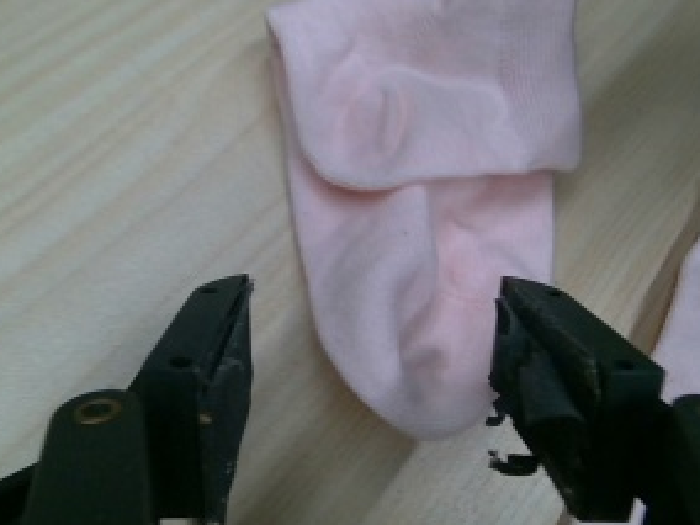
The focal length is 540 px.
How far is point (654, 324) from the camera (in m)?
0.14
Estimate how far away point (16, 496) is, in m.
0.06
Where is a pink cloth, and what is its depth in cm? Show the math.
Position in the image: (427, 94)
Opposite edges: (293, 220), (550, 208)
Apparent size = sqrt((550 - 293)^2 + (220 - 208)^2) = 257 px
Real size ≈ 7.2 cm
Distance = focal length * real size / apparent size = 540 * 7.2 / 257 = 15.1 cm
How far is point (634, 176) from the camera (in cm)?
15.9
